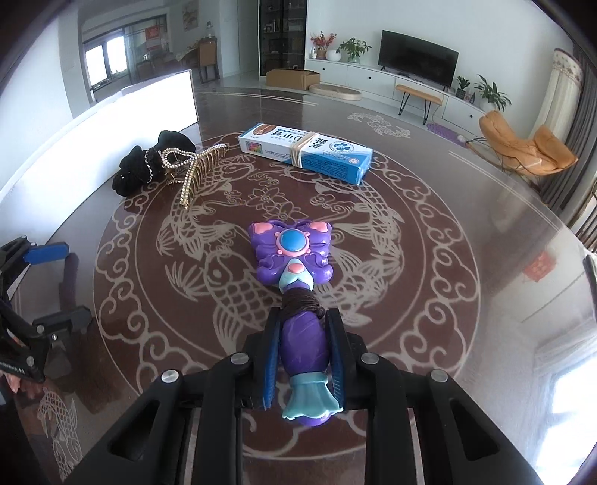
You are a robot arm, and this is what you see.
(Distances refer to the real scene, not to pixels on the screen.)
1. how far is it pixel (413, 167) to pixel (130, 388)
approximately 0.343 m
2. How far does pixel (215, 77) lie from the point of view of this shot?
approximately 3.069 m
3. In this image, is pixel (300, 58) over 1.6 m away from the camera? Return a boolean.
true
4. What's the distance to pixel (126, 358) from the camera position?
approximately 0.106 m
